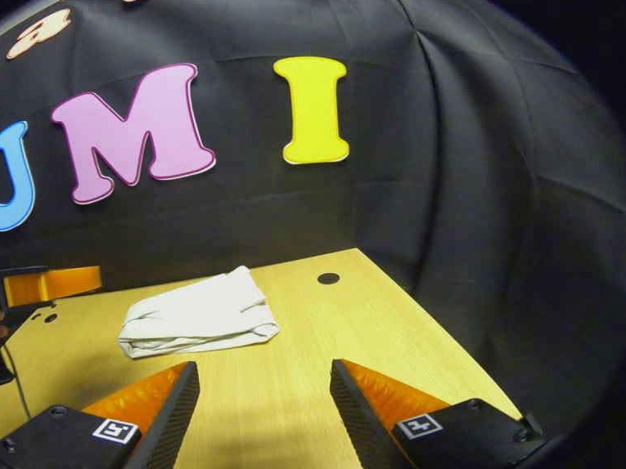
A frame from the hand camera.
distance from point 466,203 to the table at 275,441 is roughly 67 cm
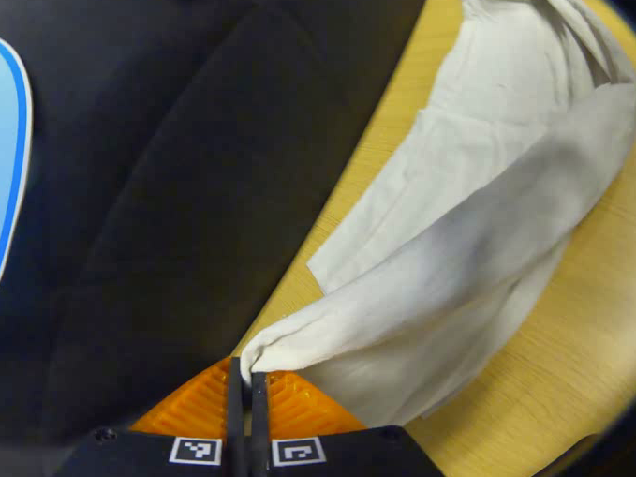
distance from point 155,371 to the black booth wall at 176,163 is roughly 31 cm
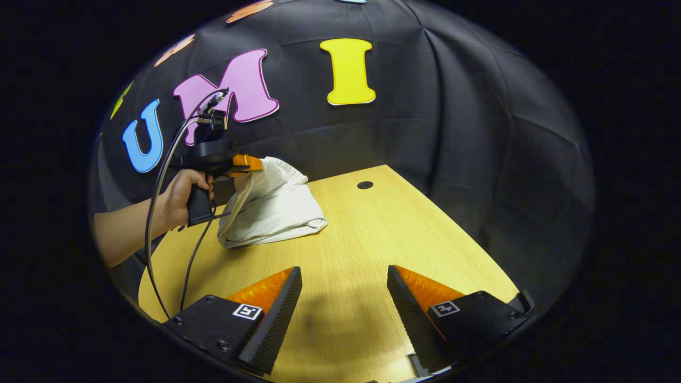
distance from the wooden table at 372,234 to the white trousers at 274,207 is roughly 26 cm
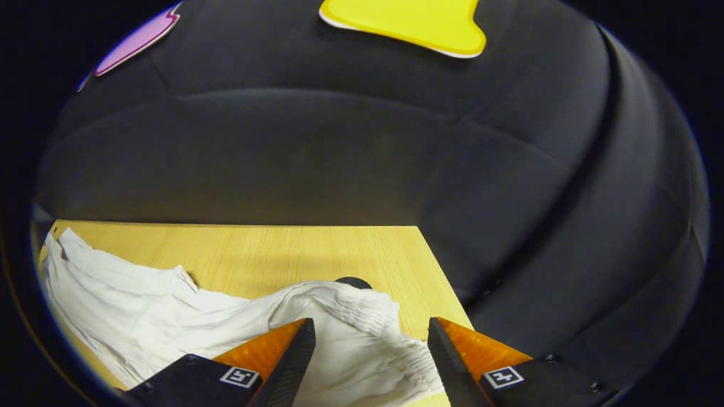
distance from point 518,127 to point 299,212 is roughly 38 cm
